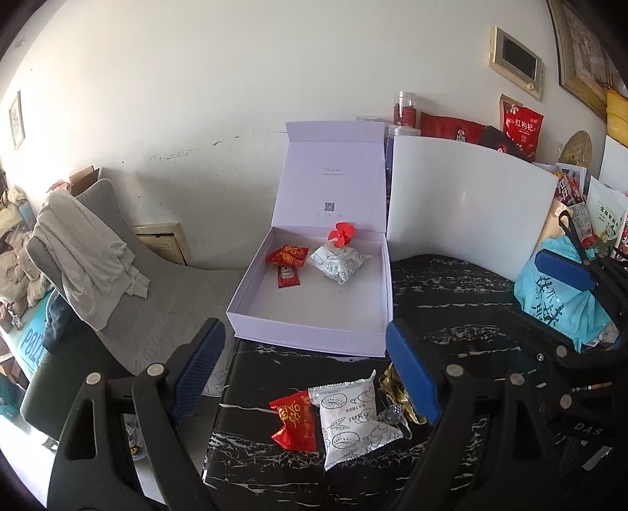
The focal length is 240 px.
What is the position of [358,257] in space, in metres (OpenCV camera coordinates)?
(0.093, 0.008, 0.430)

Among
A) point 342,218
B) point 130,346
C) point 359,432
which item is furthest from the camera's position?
point 130,346

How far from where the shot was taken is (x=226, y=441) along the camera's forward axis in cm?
21.9

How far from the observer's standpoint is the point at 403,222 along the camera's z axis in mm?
403

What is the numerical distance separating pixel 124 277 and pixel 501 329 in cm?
102.7

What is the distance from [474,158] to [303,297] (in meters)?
0.372

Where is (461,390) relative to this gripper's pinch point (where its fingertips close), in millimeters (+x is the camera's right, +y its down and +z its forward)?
(50, 10, -74)

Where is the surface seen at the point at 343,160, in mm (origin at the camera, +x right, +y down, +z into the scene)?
(80, -201, 496)

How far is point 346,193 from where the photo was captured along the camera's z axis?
47.0 centimetres

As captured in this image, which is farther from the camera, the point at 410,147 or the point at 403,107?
the point at 403,107

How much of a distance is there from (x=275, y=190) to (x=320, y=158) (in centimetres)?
24.8

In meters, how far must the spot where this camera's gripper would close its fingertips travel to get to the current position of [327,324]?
0.239

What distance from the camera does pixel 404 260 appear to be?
0.460 metres

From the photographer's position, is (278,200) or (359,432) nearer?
(359,432)

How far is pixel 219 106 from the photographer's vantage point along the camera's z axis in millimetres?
567

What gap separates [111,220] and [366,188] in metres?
0.849

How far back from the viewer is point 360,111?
546mm

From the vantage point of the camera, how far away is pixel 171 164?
687mm

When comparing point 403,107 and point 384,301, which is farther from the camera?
point 403,107

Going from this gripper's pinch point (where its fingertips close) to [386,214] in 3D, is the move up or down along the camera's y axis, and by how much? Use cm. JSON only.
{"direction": "up", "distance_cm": 10.9}

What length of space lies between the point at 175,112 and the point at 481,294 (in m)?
0.926

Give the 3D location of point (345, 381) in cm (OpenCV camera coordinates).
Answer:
(5.1, 16.9, 28.5)

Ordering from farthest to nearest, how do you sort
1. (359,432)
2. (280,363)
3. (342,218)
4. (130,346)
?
(130,346) → (342,218) → (280,363) → (359,432)

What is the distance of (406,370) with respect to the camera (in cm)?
8.3

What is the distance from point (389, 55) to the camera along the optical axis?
1.454ft

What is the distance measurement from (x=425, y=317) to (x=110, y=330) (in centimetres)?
82.9

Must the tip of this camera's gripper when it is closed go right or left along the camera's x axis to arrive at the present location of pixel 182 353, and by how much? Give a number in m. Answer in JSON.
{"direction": "left", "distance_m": 0.047}
